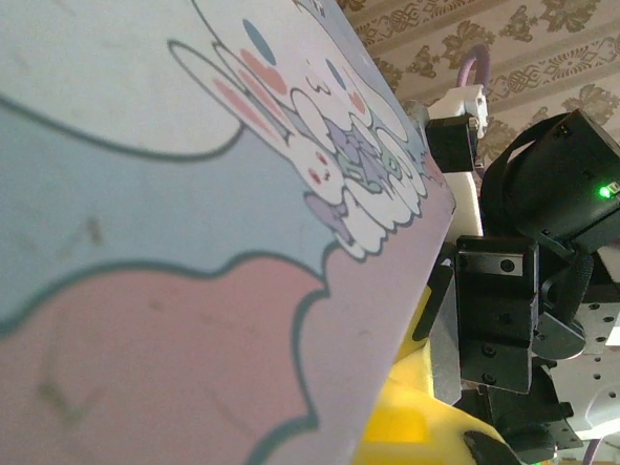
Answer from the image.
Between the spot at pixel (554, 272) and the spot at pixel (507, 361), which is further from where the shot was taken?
The spot at pixel (554, 272).
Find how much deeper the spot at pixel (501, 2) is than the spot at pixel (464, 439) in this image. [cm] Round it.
50 centimetres.
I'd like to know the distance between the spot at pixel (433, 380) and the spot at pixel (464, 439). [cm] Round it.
9 centimetres.
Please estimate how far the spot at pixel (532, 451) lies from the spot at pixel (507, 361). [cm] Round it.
25 centimetres.
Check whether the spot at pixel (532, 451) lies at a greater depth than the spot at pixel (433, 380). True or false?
True.
